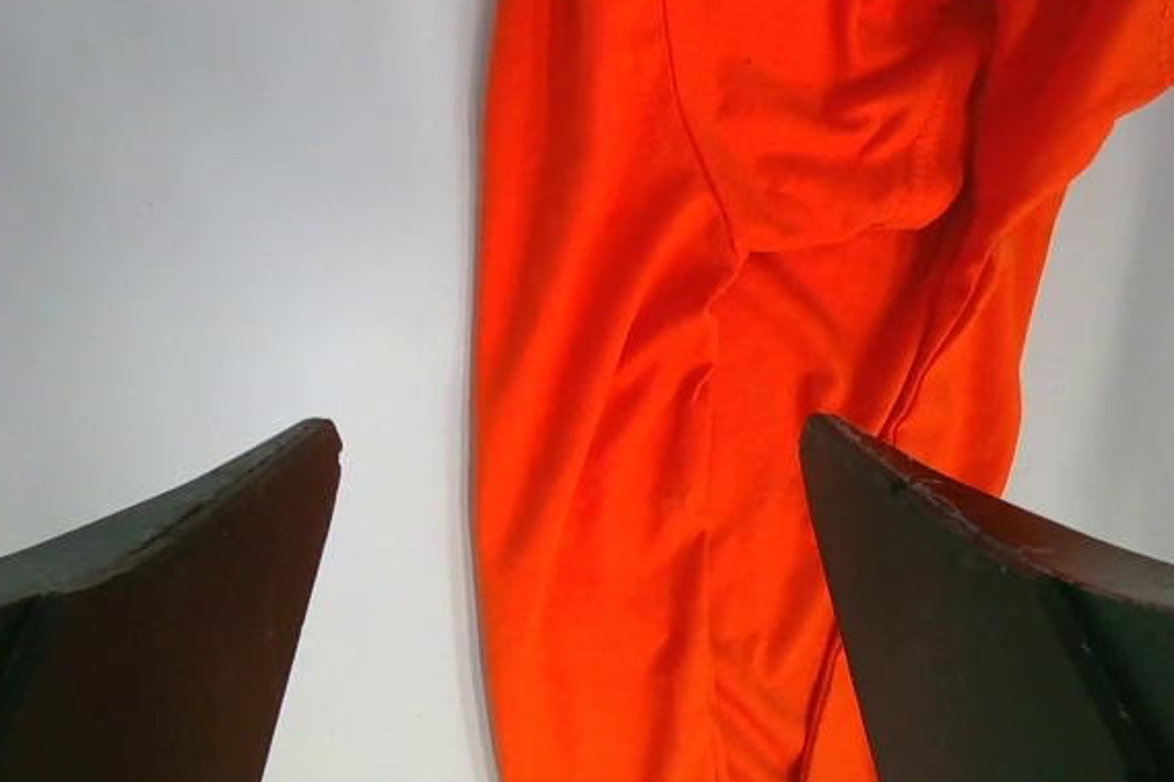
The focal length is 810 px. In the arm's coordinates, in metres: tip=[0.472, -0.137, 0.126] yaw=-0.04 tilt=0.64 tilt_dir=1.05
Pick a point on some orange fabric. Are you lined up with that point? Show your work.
Orange fabric: at (809, 81)
Where the gripper would land if it went straight down: (454, 291)
Error right in the image ≈ 0.117 m
Error up in the image ≈ 0.061 m
Image right, in the arm's axes = (cos(yaw), sin(yaw)) = (cos(-0.04), sin(-0.04)) = (0.999, -0.040)
Image up, in the arm's axes = (-sin(yaw), cos(yaw)) = (0.040, 0.999)
Move = error right × image right + error up × image up = 0.117 × (0.999, -0.040) + 0.061 × (0.040, 0.999) = (0.119, 0.056) m
New position = tip + move = (0.472, -0.137) + (0.119, 0.056) = (0.591, -0.081) m
Length of the move = √(0.119² + 0.056²) = 0.132 m
Lined up (within 0.02 m)? 0.132 ≥ 0.02, so no
